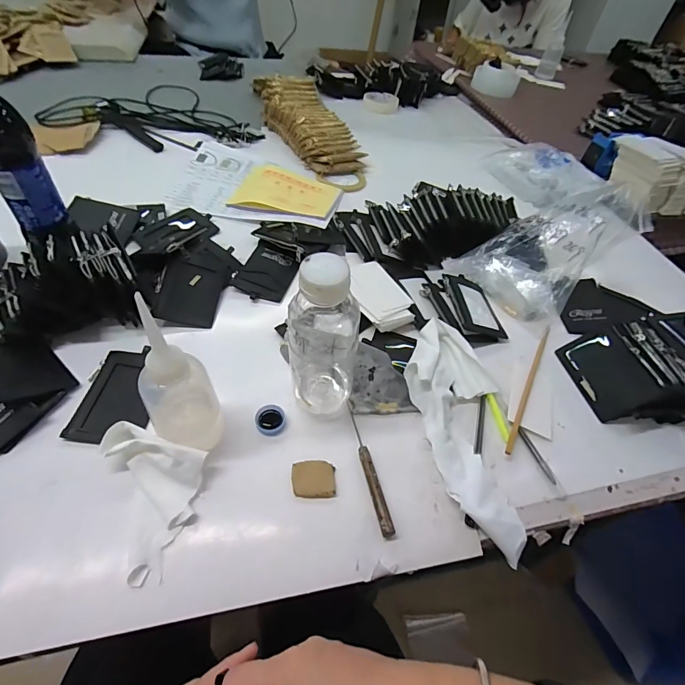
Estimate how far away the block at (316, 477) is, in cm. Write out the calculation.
Opposite edges: (291, 480), (335, 480)
True size ≈ 4.3 cm
Size in the image = 335 − 291 = 44 px
Focal length ≈ 390 px
Depth = focal length × true size / size in the image = 390 × 4.3 / 44 = 38.1 cm
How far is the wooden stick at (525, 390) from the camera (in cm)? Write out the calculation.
Opposite edges: (547, 327), (506, 455)
True size ≈ 16.5 cm
Size in the image = √((547 − 506)² + (455 − 327)²) = 134 px
Depth = focal length × true size / size in the image = 390 × 16.5 / 134 = 48.0 cm
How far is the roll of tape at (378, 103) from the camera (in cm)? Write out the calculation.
Opposite edges: (362, 101), (398, 105)
True size ≈ 10.4 cm
Size in the image = √((398 − 362)² + (105 − 101)²) = 36 px
Depth = focal length × true size / size in the image = 390 × 10.4 / 36 = 112.7 cm
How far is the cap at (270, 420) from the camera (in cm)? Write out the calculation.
Opposite edges: (270, 404), (270, 436)
True size ≈ 3.3 cm
Size in the image = 436 − 404 = 32 px
Depth = focal length × true size / size in the image = 390 × 3.3 / 32 = 40.2 cm
